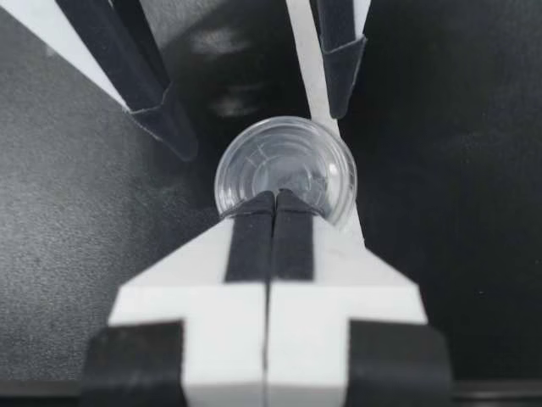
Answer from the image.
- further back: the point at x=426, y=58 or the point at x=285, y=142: point at x=426, y=58
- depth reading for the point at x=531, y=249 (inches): 7.1
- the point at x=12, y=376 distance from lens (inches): 8.4
